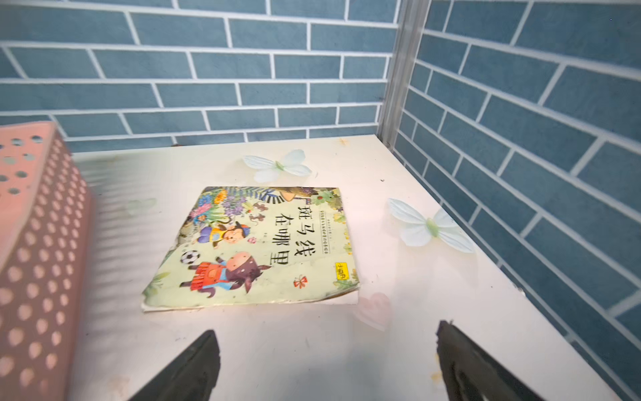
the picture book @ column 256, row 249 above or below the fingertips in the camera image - Above.
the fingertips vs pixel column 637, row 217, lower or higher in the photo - Lower.
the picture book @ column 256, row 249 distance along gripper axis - 0.131m.
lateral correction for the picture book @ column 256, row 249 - Left.
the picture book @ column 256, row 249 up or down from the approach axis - Down.
